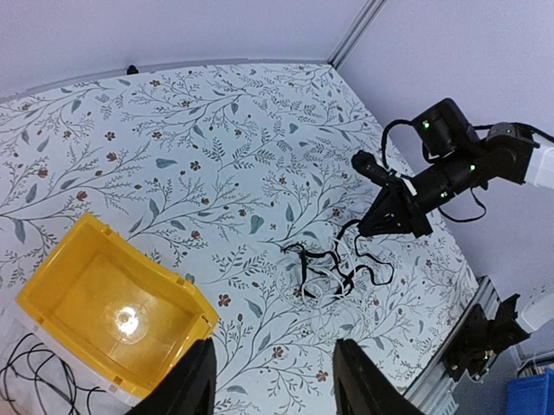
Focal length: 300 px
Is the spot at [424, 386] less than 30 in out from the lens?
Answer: Yep
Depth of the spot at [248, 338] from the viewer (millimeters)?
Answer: Its depth is about 339 mm.
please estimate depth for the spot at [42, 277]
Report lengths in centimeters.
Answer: Roughly 21.2 cm.
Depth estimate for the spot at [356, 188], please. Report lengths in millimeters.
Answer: Depth: 544 mm.
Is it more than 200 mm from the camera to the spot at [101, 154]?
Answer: Yep
